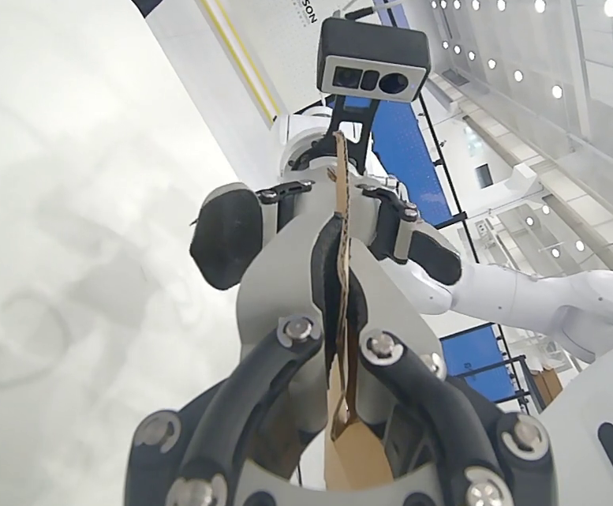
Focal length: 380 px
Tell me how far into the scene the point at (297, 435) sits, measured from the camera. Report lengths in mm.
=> About 92 mm.
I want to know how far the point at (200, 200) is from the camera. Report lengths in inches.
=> About 22.8 in.
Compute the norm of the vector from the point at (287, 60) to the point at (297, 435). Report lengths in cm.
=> About 302.9 cm.
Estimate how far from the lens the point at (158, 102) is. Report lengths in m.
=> About 0.560 m.
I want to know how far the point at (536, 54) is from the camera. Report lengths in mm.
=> About 5001 mm.
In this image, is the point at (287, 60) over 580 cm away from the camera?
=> No.
